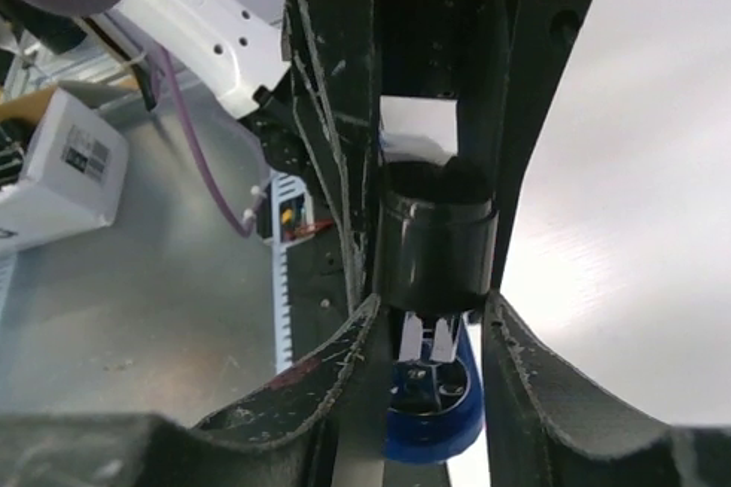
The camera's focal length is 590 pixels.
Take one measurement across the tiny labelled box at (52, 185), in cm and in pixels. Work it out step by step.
True span ≈ 17.1 cm
Edge pixels: (52, 87), (52, 240)
Span in pixels = 240 - 87 = 153 px
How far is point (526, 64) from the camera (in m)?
0.142
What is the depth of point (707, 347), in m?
0.398
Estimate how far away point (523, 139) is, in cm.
14.8
